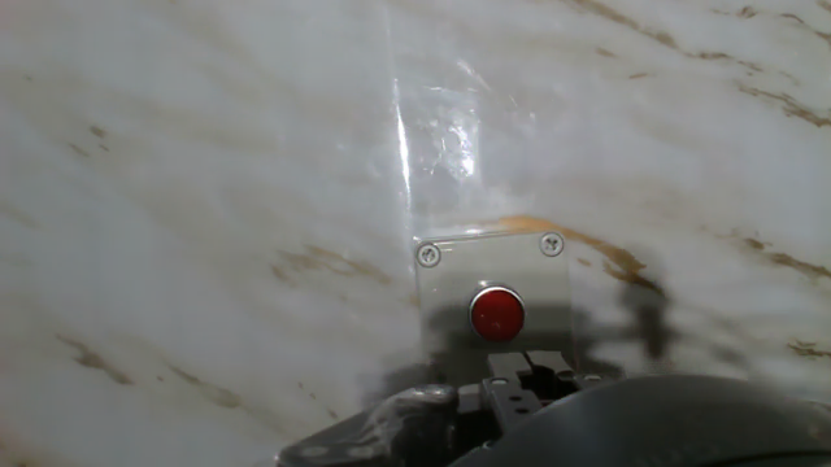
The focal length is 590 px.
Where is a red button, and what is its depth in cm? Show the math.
Location: (495, 313)
Endpoints: (497, 287), (497, 341)
Size in the image = 341 - 287 = 54 px
True size ≈ 2.6 cm
Distance from the camera = focal length × true size / size in the image = 590 × 2.6 / 54 = 28.4 cm
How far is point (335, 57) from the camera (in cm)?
36.7
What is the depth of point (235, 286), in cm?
37.1
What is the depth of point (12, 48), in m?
0.372
